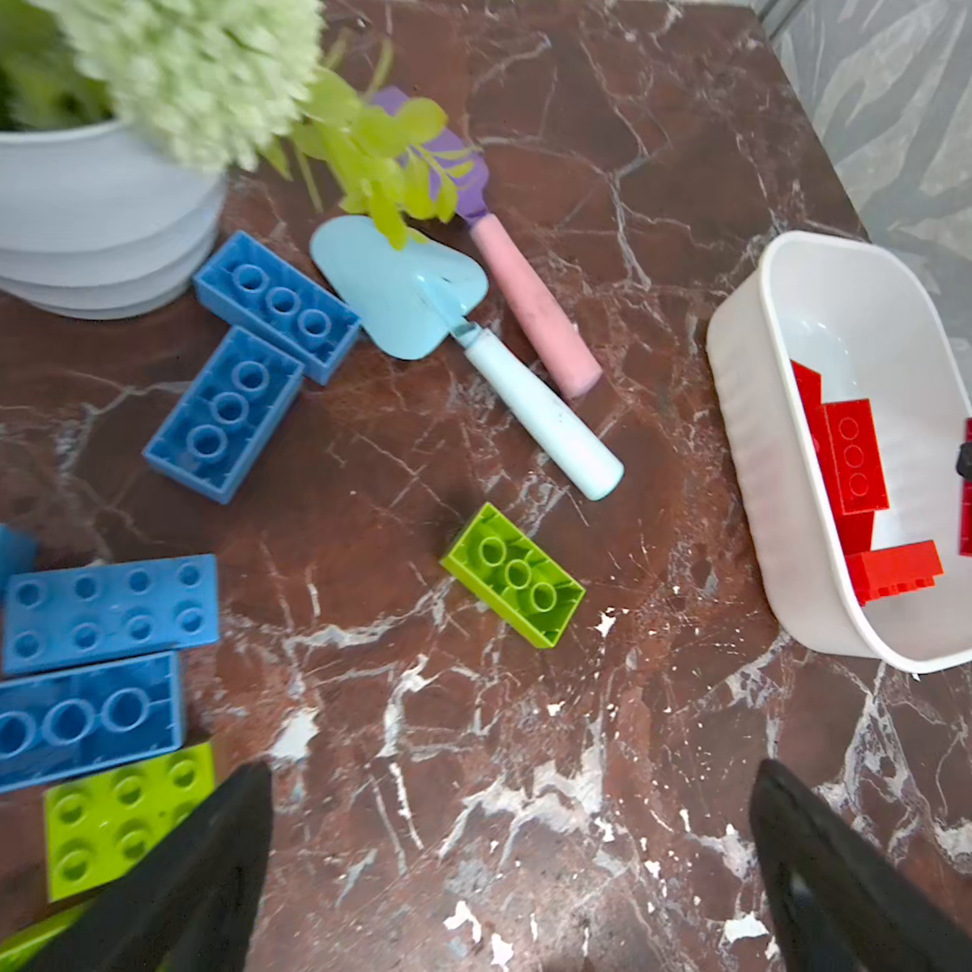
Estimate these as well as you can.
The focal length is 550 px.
Please determine whether the lone green brick at (514, 573) is within 8 centimeters of the gripper's fingertips in straight-line distance. Write 1 for yes and 0 for no. 0
So in this frame, is the gripper off to the left or the right of the white flower pot at (14, 211)? Right.
With respect to the camera, is the white flower pot at (14, 211) moved farther or closer when it's brought to the lone green brick at (514, 573)? Farther.
